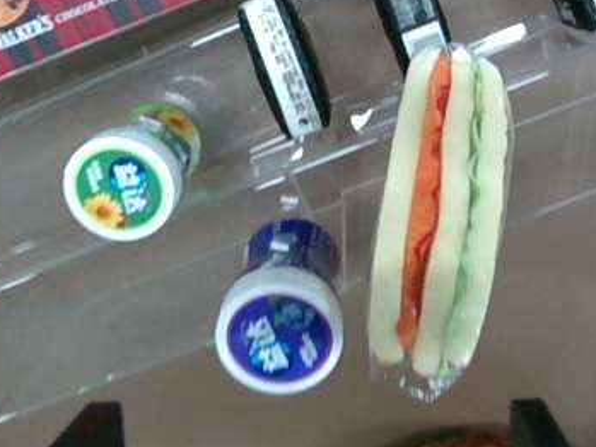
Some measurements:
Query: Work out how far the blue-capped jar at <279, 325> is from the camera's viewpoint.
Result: Estimated at 0.280 m.
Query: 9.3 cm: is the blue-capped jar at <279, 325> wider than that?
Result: no
